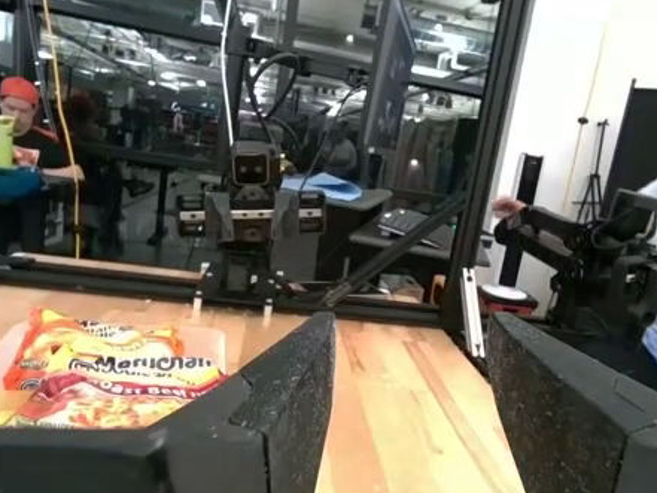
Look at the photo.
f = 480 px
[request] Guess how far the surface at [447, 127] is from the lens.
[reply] The image puts the surface at [447, 127] at a depth of 326 cm.
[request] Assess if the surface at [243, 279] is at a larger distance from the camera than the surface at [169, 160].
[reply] No
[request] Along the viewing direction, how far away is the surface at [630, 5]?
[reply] The range from the camera to the surface at [630, 5] is 257 cm.
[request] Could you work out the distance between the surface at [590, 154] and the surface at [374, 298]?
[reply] The surface at [590, 154] and the surface at [374, 298] are 246 cm apart.
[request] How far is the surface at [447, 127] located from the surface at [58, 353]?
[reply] In the real scene, the surface at [447, 127] and the surface at [58, 353] are separated by 318 cm, point to point.
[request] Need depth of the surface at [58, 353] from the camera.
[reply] Along the camera's viewing axis, the surface at [58, 353] is 39 cm out.
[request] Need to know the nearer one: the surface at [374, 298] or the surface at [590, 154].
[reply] Depth-wise, of the surface at [374, 298] and the surface at [590, 154], the nearer is the surface at [374, 298].
